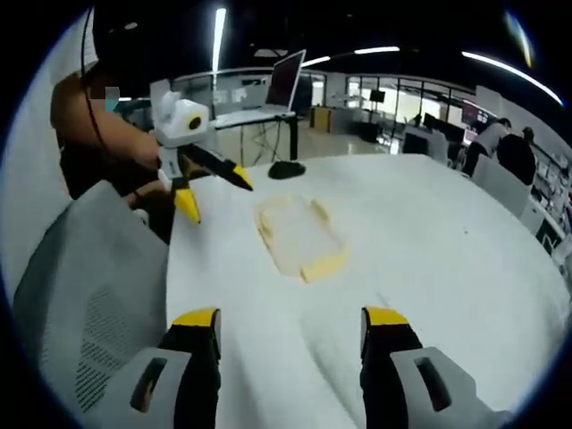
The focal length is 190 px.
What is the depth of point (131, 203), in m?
0.52
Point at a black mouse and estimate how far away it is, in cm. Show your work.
Location: (287, 169)
Edge pixels: (269, 170), (305, 170)
Apparent size = 305 − 269 = 36 px
Actual size ≈ 9.6 cm
Depth = focal length × actual size / apparent size = 190 × 9.6 / 36 = 50.7 cm
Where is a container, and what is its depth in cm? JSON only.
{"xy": [299, 234], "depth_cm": 30.9}
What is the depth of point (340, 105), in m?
4.68
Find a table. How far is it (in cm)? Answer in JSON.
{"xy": [429, 232], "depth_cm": 30.8}
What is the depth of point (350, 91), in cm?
446.8
